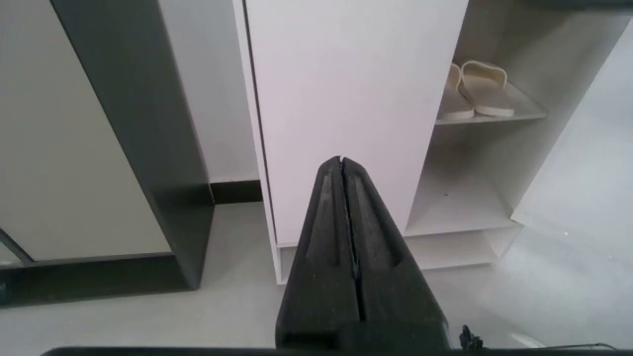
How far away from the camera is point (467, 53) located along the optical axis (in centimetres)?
71.9

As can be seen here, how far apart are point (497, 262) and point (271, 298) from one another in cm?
54.9

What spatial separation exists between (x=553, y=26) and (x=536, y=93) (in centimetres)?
11.4

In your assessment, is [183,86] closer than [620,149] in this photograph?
No

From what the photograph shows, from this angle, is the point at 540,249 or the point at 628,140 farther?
the point at 540,249

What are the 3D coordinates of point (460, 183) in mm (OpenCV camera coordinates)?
(349, -1, 769)

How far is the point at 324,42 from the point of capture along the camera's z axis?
38.5cm

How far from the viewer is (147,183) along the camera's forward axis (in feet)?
1.68

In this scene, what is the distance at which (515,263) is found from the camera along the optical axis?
2.571ft

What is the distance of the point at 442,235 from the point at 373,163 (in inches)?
15.23

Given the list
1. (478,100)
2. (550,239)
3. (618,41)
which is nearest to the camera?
(618,41)

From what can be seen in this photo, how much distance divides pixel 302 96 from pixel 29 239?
54.2 cm

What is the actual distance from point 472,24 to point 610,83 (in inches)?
11.79

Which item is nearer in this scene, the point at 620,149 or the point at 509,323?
the point at 620,149

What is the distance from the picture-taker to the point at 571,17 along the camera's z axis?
520mm

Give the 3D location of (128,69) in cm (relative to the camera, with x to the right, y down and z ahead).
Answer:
(-26.7, -16.5, 46.6)

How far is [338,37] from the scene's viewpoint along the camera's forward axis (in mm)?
384

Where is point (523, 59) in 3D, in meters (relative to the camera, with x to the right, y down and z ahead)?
(0.414, -0.245, 0.632)

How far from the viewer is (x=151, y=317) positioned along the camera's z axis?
0.69m

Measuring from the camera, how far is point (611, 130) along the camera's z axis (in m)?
0.50

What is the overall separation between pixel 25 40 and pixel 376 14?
0.39 metres

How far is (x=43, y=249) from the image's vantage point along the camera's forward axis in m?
0.59

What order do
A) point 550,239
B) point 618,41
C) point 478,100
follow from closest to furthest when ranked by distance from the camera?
point 618,41
point 478,100
point 550,239
